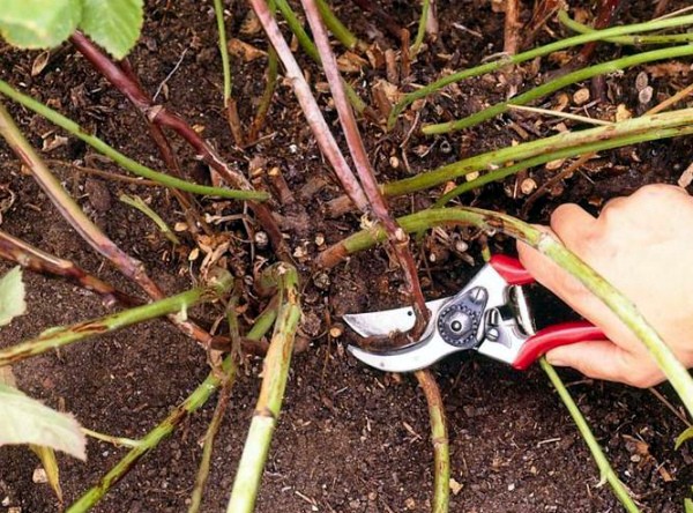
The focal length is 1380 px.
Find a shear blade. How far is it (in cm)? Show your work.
Position in the image: (387, 320)
Opposite edges: (350, 327), (448, 298)
Size in the image = √((448 - 350)² + (327 - 298)²) = 102 px
Physical size ≈ 6.2 cm
Depth = focal length · physical size / size in the image = 1380 · 6.2 / 102 = 83.9 cm
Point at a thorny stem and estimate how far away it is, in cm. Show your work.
Position in the image: (181, 131)
Opposite edges: (75, 34), (288, 251)
Size in the image = √((288 - 75)² + (251 - 34)²) = 304 px
Physical size ≈ 16.4 cm
Depth = focal length · physical size / size in the image = 1380 · 16.4 / 304 = 74.4 cm
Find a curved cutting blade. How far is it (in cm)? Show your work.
Position in the image: (407, 356)
Opposite edges: (356, 357), (459, 349)
Size in the image = √((459 - 356)² + (357 - 349)²) = 103 px
Physical size ≈ 6.2 cm
Depth = focal length · physical size / size in the image = 1380 · 6.2 / 103 = 83.1 cm
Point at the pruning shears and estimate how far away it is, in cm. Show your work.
Position in the image: (471, 325)
Opposite edges: (349, 348), (596, 327)
Size in the image = √((596 - 349)² + (348 - 327)²) = 248 px
Physical size ≈ 14.7 cm
Depth = focal length · physical size / size in the image = 1380 · 14.7 / 248 = 81.8 cm
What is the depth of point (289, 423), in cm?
87.1
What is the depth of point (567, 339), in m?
0.80
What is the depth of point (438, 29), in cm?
89.3
